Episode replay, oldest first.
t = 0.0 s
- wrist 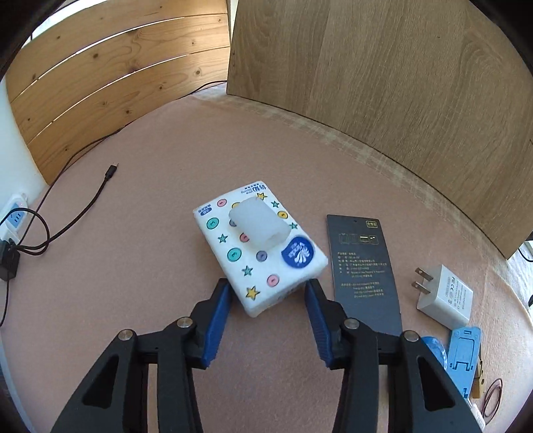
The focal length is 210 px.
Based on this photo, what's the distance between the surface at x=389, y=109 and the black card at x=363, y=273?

about 198 mm

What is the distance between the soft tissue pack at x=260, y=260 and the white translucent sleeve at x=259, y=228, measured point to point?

about 16 mm

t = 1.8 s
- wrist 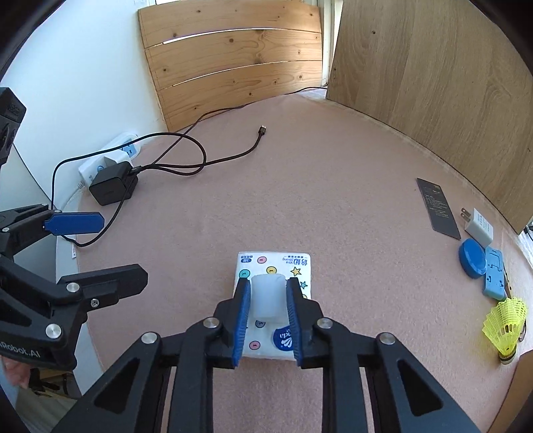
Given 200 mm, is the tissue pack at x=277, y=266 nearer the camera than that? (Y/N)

Y

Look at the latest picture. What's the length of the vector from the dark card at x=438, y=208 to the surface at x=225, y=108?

about 420 mm

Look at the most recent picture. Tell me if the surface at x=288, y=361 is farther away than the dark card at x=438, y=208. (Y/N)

N

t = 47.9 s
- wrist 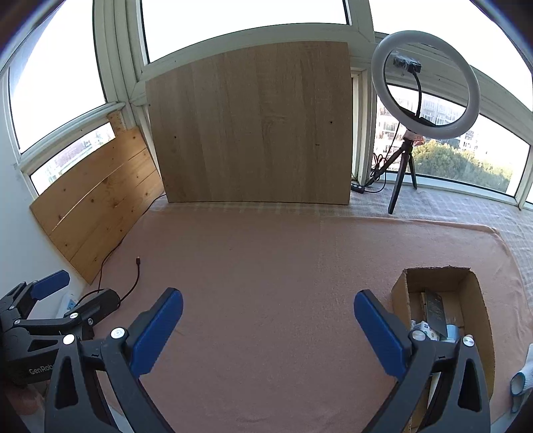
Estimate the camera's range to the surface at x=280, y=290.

about 349 mm

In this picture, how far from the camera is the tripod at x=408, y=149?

about 399 mm

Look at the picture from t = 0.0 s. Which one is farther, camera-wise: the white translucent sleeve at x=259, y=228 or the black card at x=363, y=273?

the black card

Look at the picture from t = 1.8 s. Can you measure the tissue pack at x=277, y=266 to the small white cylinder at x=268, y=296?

about 27 mm

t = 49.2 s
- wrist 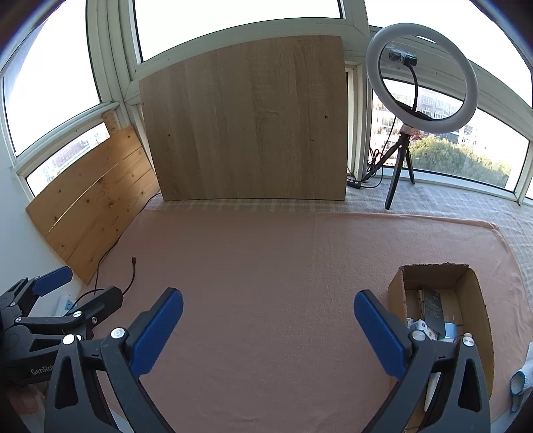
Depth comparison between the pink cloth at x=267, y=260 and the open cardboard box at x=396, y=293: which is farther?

the pink cloth

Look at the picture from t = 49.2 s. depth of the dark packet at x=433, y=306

about 233 mm

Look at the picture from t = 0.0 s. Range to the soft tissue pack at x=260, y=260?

about 103 mm

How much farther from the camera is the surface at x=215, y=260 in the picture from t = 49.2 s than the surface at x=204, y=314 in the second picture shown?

260 mm

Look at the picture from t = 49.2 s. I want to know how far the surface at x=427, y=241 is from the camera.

about 355 mm

